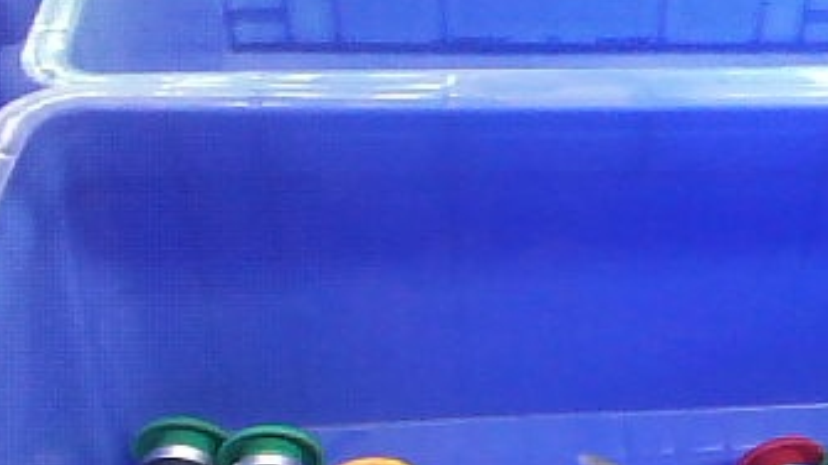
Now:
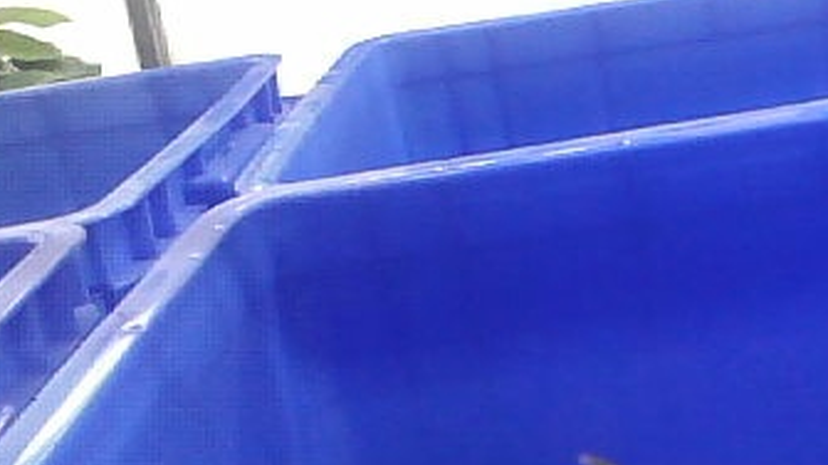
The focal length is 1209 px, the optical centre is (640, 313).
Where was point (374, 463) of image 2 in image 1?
[163, 352]
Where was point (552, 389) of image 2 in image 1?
[350, 305]
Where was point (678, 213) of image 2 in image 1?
[496, 173]
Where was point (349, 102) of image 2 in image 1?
out of view
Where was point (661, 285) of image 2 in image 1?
[470, 231]
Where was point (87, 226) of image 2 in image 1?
out of view
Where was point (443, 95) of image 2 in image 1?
out of view
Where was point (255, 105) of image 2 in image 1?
out of view
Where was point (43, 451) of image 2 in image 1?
out of view
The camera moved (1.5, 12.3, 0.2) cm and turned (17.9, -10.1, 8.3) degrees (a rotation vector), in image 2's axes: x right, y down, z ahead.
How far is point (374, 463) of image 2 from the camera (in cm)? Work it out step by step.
Match in image 1: (163, 352)
Lens distortion: small
Without the rotation = (163, 352) rotated by (-17.9, 10.1, -8.3) degrees = (411, 790)
Disparity in y = 790 - 463 = 327 px
Pixels from centre = 790 - 313 = 477 px
Depth = (focal length * move down - pixels from centre * move ahead) / disparity = (1209 * 12.3 - 477 * 0.2) / 327 = (14870.7 - 95.4) / 327 = 14775.3 / 327 = 45.2 cm
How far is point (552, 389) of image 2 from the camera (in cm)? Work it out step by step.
Match in image 1: (350, 305)
Lens distortion: small
Without the rotation = (350, 305) rotated by (-17.9, 10.1, -8.3) degrees = (590, 718)
Disparity in y = 718 - 389 = 329 px
Pixels from centre = 718 - 313 = 405 px
Depth = (focal length * move down - pixels from centre * move ahead) / disparity = (1209 * 12.3 - 405 * 0.2) / 329 = (14870.7 - 81) / 329 = 14789.7 / 329 = 45.0 cm
